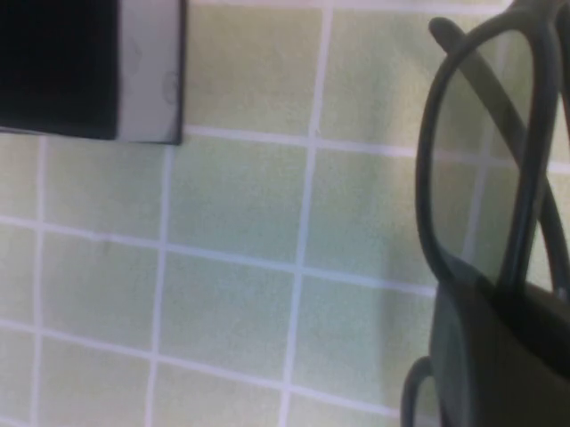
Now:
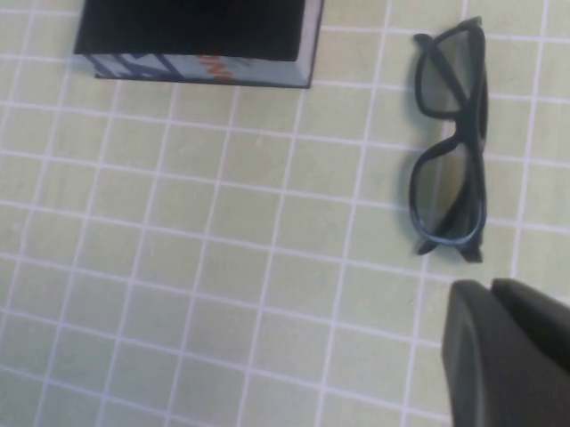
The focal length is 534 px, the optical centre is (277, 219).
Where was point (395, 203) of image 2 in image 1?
[375, 397]
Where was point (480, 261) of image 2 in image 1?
out of view
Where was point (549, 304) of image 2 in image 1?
on the gripper
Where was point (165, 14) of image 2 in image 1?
out of view
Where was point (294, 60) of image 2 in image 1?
[113, 139]
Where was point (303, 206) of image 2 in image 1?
[201, 389]
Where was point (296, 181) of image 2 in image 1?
[182, 338]
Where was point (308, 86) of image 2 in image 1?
[177, 142]
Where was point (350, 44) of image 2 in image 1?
[257, 41]
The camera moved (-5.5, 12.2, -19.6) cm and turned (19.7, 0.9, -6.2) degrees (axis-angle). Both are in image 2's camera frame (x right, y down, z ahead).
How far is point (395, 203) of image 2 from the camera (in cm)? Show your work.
Match in image 1: (375, 397)
Lens distortion: small
Corrected for the turn = (375, 397) rotated by (-19.7, -0.9, 6.2) degrees = (351, 649)
Parallax in y = 649 - 203 = 446 px
Pixels from centre = 649 - 219 = 430 px
Depth = (focal length × move down - pixels from centre × move ahead) / parallax = (534 × 12.2 - 430 × (-19.6)) / 446 = (6514.8 - (-8428)) / 446 = 14942.8 / 446 = 33.5 cm
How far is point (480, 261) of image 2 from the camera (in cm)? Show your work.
Match in image 1: out of view, so can't triangulate
Estimated depth ≈ 31.2 cm
